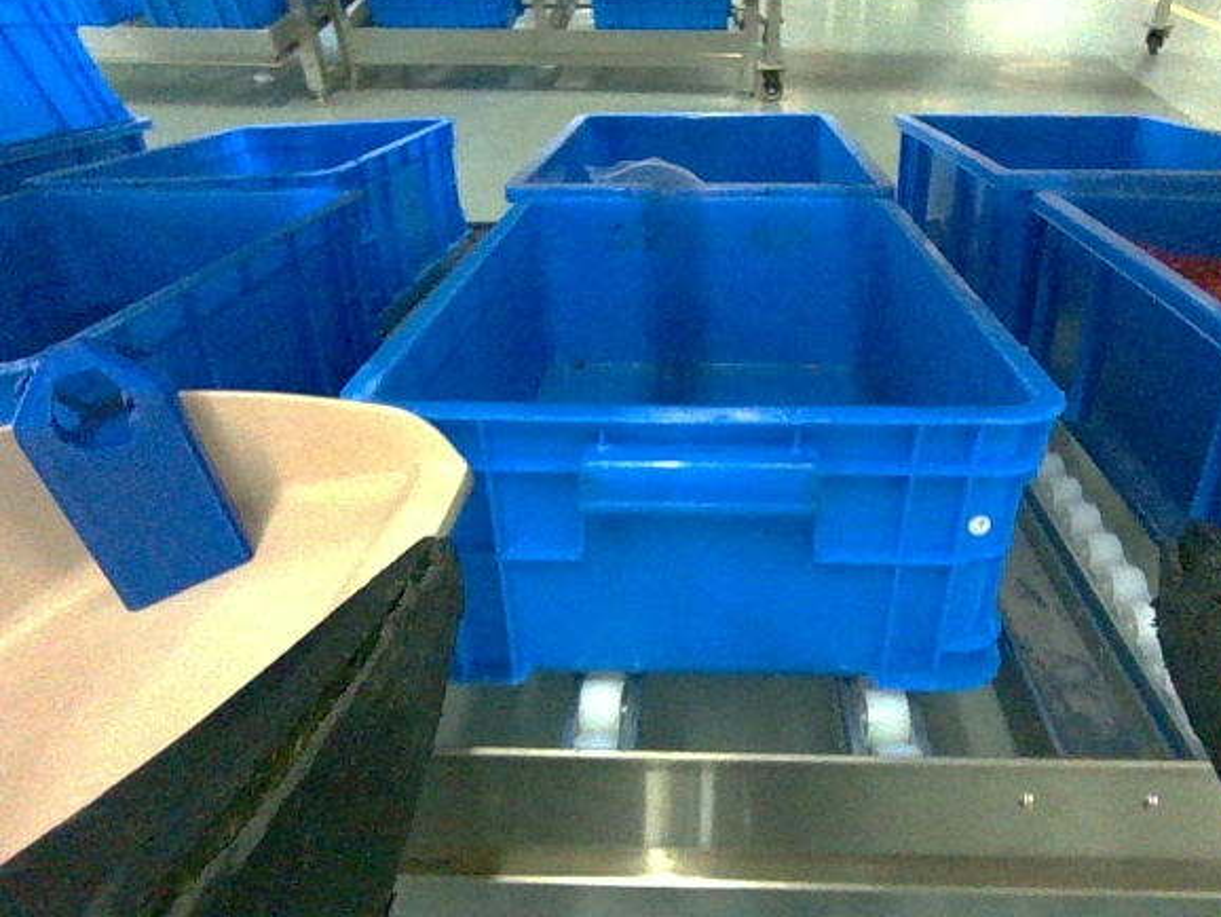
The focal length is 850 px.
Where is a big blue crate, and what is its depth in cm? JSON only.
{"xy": [719, 442], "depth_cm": 36.6}
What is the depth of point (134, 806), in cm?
6.3
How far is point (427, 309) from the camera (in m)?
0.483
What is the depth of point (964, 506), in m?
0.378
